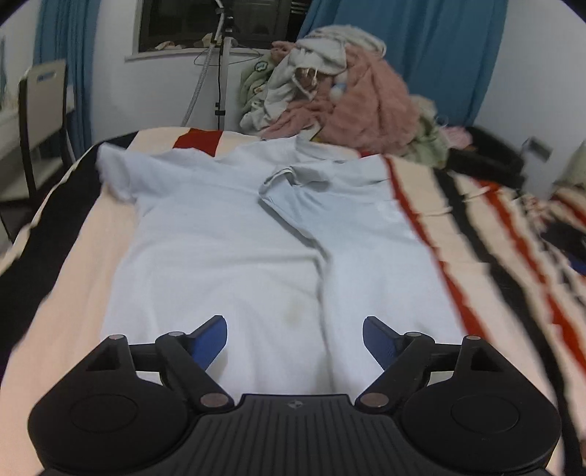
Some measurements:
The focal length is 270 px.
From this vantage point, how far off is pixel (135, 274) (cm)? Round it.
26 centimetres
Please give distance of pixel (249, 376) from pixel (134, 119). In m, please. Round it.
1.80 metres
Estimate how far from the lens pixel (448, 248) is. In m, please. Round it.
0.44 metres
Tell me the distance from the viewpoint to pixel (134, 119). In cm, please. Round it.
138 centimetres
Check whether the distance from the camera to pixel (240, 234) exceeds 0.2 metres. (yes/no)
yes
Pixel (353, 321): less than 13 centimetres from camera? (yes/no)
no
